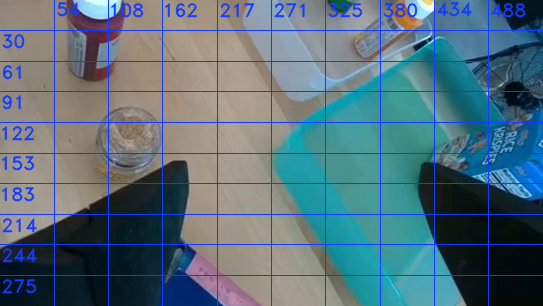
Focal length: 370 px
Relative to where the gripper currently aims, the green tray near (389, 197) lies 11.0 centimetres right and 16.1 centimetres down.
